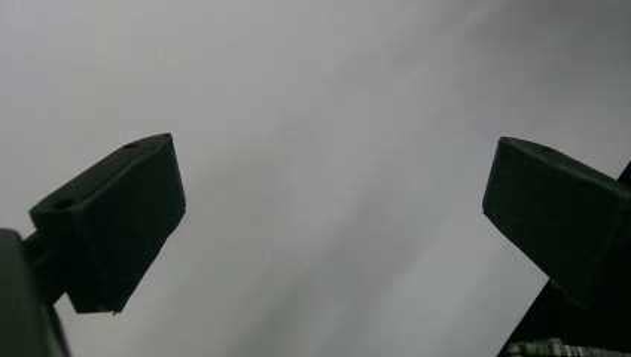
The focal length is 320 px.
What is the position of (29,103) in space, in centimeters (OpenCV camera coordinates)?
(-20.4, -5.4, 22.9)

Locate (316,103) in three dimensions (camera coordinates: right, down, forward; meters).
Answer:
(0.002, -0.051, 0.221)

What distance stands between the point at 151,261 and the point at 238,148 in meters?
0.133

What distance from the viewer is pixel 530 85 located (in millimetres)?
225

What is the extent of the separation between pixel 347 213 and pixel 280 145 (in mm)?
62

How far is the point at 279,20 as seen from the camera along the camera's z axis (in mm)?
272

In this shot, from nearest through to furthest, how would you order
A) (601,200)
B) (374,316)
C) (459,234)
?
(601,200)
(374,316)
(459,234)

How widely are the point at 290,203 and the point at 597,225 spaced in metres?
0.137

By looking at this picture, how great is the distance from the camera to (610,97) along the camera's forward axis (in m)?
0.217

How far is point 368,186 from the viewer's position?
7.34 inches

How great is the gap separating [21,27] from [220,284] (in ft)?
0.987

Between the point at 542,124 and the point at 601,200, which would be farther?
the point at 542,124

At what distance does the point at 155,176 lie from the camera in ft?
0.261

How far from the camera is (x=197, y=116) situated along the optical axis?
0.715 feet

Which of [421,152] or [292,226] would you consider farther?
[421,152]

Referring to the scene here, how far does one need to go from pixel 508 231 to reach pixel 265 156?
142mm

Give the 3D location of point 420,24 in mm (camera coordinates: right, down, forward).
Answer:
(87, -126, 263)

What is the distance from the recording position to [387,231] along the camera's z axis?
172 millimetres

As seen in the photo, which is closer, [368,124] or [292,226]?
[292,226]

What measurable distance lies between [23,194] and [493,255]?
0.267 meters

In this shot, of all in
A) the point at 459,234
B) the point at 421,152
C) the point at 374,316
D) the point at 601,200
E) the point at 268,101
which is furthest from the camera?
the point at 268,101

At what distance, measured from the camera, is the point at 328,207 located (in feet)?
0.591

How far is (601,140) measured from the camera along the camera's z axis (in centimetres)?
19.9
